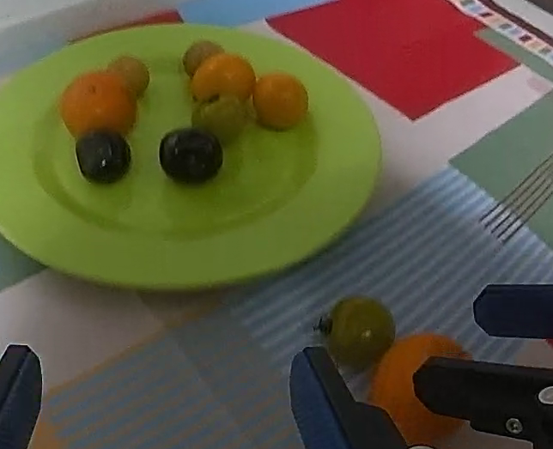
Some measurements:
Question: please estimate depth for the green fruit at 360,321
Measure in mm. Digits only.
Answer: 198

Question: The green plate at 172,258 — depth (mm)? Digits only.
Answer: 217

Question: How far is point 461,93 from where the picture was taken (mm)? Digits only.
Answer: 367

